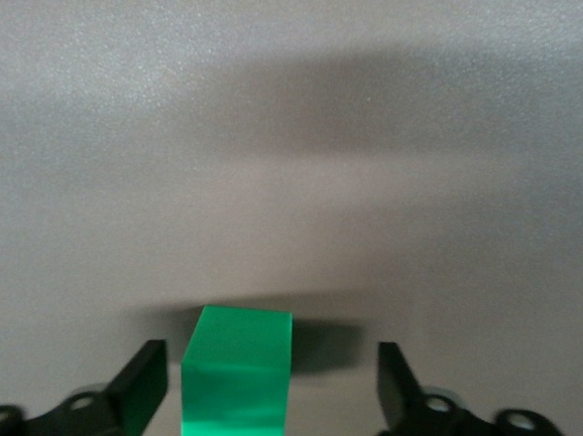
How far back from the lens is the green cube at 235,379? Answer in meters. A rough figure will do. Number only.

0.12

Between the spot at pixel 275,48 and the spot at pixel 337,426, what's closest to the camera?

spot at pixel 275,48

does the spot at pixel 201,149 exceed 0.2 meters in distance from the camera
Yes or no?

No

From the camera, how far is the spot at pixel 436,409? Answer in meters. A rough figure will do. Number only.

0.10

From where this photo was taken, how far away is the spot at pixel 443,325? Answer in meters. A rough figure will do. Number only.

0.16

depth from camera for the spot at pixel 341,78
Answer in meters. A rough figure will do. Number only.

0.13

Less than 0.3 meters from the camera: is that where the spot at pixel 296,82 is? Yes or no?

Yes

